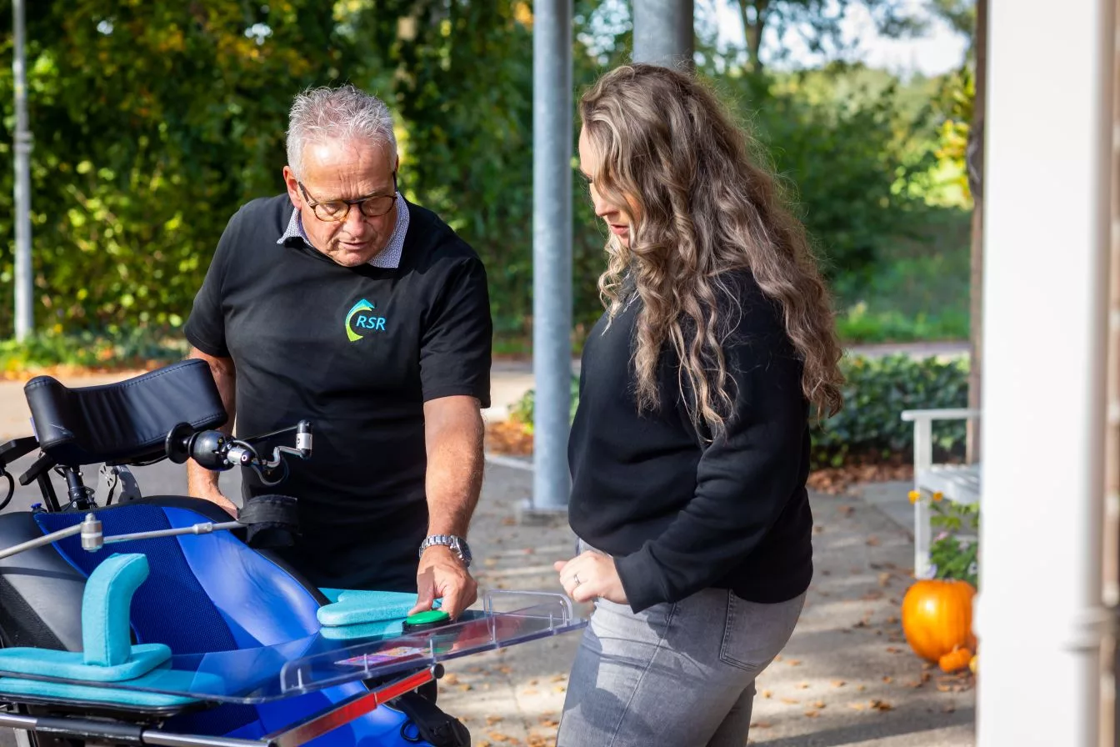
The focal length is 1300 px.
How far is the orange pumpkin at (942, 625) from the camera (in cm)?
500.8
